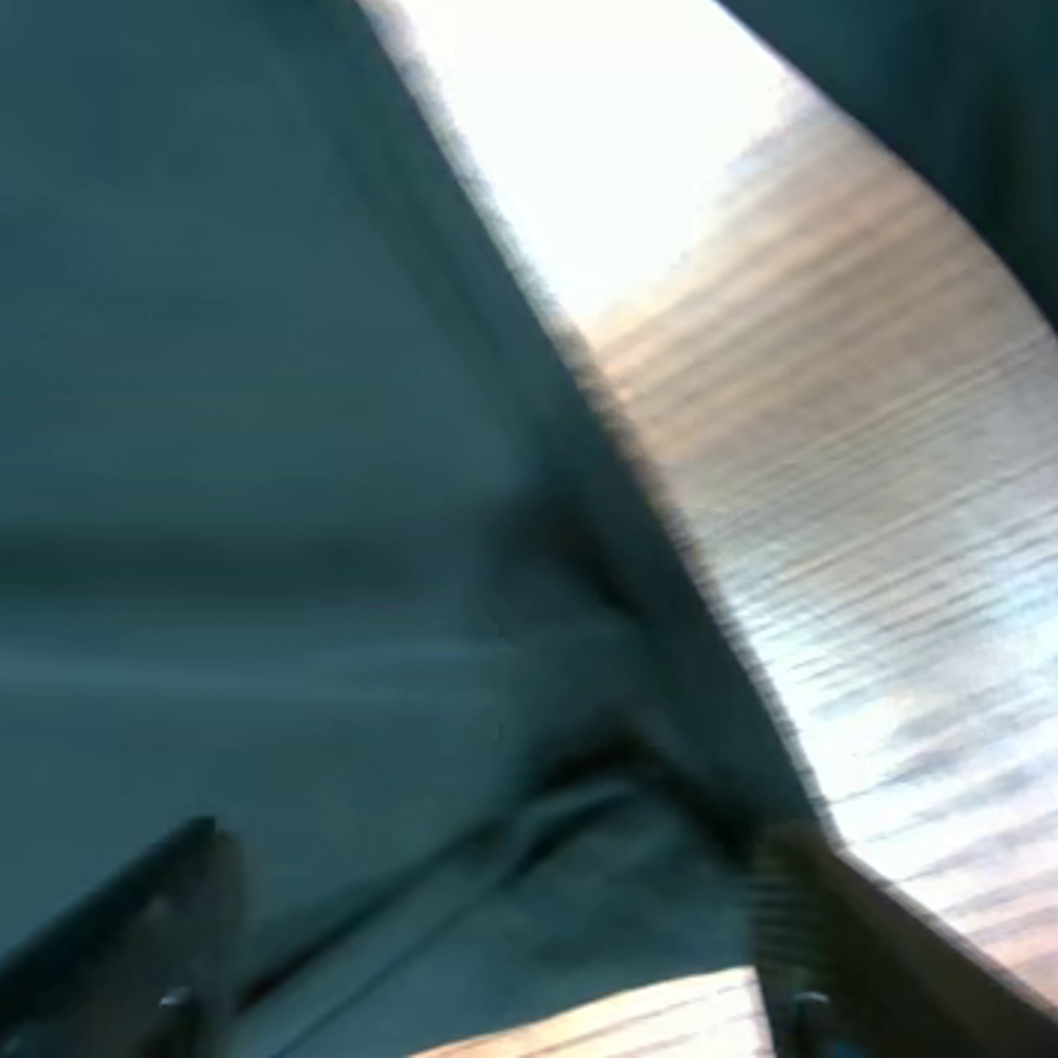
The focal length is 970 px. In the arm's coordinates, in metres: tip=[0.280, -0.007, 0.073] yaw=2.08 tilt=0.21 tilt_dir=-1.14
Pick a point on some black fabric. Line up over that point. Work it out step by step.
Black fabric: at (1035, 91)
Going straight down, the gripper lands at: (596, 523)
Error right in the image ≈ 0.056 m
Error up in the image ≈ 0.071 m
Image right, in the arm's axes = (cos(yaw), sin(yaw)) = (cos(2.08), sin(2.08)) = (-0.487, 0.873)
Image up, in the arm's axes = (-sin(yaw), cos(yaw)) = (-0.873, -0.487)
Move = error right · image right + error up · image up = 0.056 · (-0.487, 0.873) + 0.071 · (-0.873, -0.487) = (-0.089, 0.014) m
Goal = tip + move = (0.280, -0.007) + (-0.089, 0.014) = (0.191, 0.007) m
Distance to move = √((-0.089)² + 0.014²) = 0.090 m
Lined up before moving (within 0.02 m)? 0.090 ≥ 0.02, so no
